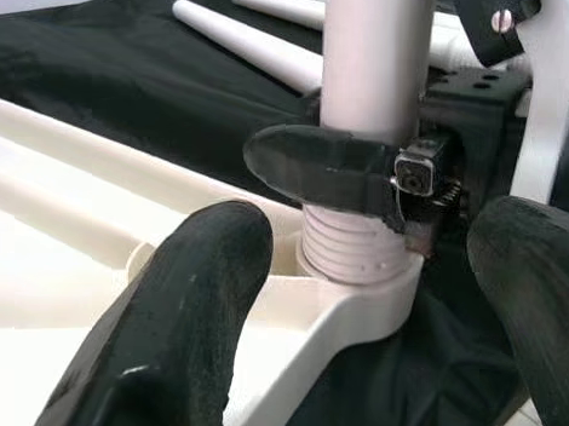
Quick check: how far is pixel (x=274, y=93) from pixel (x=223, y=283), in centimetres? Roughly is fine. ~34 cm.
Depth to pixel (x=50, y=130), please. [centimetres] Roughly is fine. ~31 cm.
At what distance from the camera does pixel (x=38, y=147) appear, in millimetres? ~321 mm.
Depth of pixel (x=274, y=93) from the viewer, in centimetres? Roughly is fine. ~40 cm.
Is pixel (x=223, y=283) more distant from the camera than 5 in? No.
